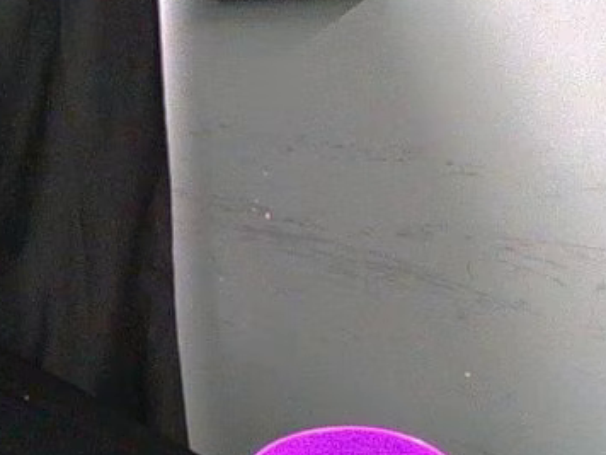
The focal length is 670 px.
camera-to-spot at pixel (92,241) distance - 38.5 in
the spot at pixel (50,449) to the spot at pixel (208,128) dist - 20.2 in
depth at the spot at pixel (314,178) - 34.9 in
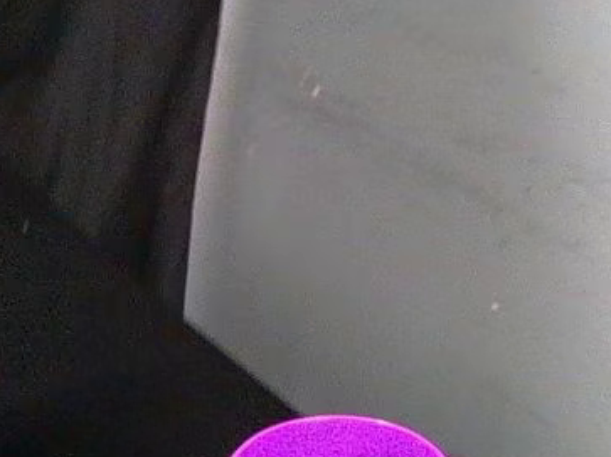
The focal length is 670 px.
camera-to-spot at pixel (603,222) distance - 25.2 in
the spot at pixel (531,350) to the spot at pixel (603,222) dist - 6.1 in
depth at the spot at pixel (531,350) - 27.6 in
